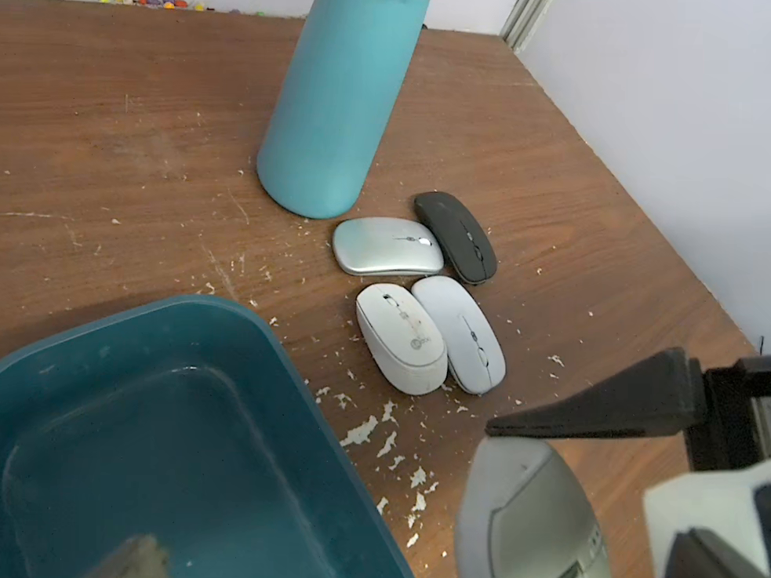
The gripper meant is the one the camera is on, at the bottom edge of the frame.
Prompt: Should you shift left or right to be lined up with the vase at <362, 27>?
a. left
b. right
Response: a

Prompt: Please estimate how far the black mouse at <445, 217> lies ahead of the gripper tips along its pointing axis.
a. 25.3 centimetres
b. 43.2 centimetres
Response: b

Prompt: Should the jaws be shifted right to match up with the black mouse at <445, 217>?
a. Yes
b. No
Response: a

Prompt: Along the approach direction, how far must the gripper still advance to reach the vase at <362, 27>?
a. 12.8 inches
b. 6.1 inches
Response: a

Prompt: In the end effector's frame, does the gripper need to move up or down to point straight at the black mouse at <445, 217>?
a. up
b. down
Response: b

